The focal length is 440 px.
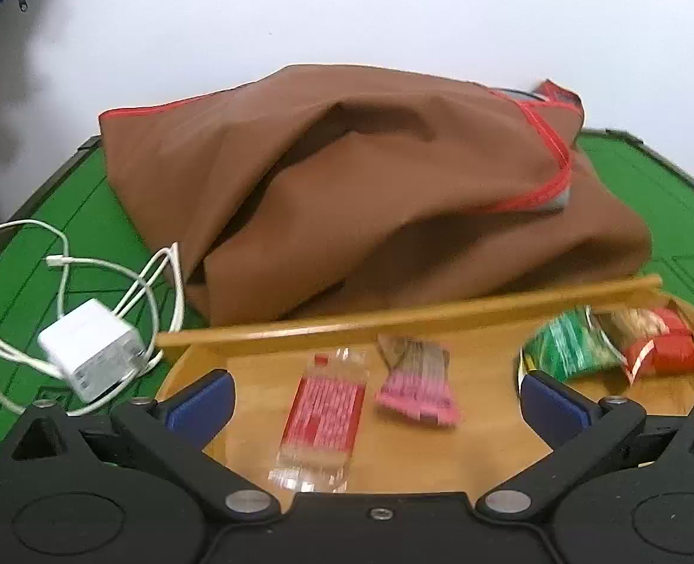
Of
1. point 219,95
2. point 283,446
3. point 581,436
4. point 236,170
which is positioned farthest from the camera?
point 219,95

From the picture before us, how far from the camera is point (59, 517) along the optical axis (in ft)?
0.16

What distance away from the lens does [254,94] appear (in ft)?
1.19

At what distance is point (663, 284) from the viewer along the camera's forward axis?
341mm

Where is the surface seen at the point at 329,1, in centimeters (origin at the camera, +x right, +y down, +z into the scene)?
(-3.4, -42.2, 57.3)

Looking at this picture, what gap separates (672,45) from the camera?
0.61m

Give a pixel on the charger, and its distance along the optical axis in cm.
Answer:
(93, 349), 23.9 cm

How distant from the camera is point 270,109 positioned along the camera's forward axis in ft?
0.93

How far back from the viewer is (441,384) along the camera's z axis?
22.1 cm

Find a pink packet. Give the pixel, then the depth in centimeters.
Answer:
(419,391), 21.8 centimeters

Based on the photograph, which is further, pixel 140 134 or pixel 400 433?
pixel 140 134

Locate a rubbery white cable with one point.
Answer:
[57, 260]

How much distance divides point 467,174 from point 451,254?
2.09 inches

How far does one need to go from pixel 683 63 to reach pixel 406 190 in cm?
86.5

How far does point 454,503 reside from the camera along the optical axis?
0.06 m

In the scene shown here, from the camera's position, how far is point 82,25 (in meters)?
0.54

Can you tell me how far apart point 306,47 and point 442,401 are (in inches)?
23.28

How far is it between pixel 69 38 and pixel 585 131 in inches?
36.56

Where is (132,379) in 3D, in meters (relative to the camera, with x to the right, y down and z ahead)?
(-0.141, 0.064, 0.261)

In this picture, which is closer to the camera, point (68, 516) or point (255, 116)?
point (68, 516)
